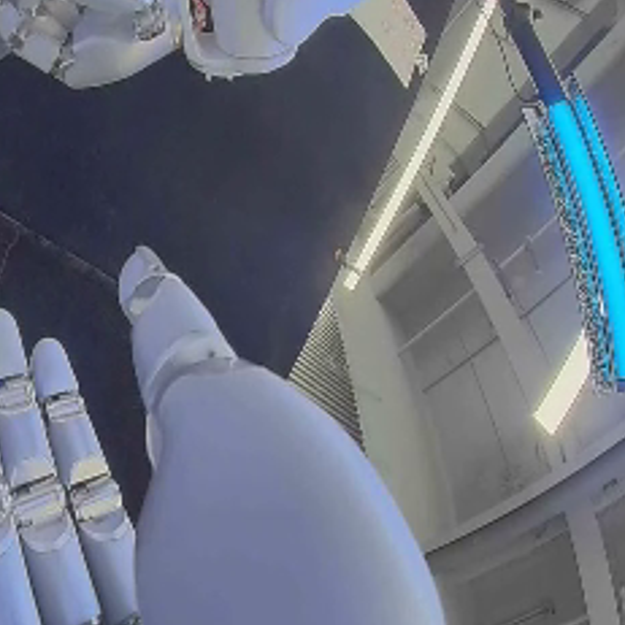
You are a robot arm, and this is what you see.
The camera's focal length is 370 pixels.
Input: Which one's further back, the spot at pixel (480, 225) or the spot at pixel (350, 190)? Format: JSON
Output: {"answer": "spot at pixel (480, 225)"}
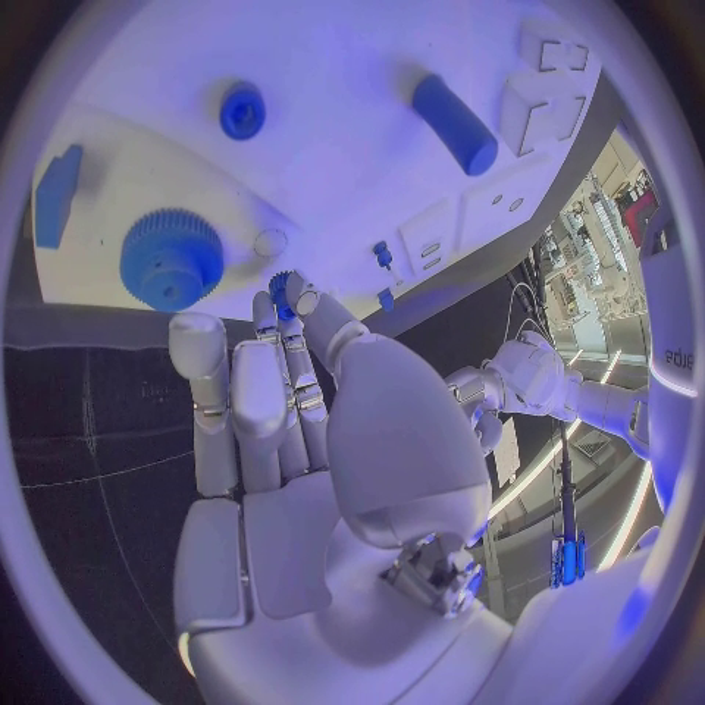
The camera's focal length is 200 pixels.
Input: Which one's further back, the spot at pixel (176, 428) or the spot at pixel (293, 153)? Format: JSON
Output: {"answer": "spot at pixel (176, 428)"}
